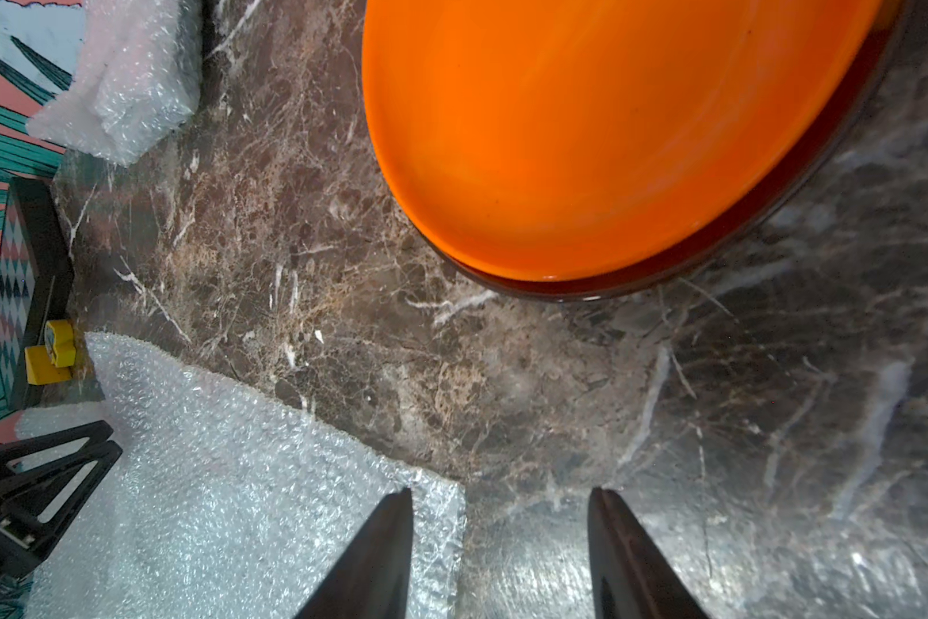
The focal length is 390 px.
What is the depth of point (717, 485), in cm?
11.7
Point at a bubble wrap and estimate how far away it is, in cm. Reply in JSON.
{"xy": [232, 502], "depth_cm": 27.4}
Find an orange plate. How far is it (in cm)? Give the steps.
Pixel: (593, 80)
Opposite edges: (366, 109), (820, 109)
Size in pixels = 820 - 366 = 454 px
True size: about 13.8 cm
Depth = focal length * true size / size in pixels = 390 * 13.8 / 454 = 11.9 cm
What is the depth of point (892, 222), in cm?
9.5
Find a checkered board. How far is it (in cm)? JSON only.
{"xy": [33, 262], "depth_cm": 42.5}
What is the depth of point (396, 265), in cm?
18.2
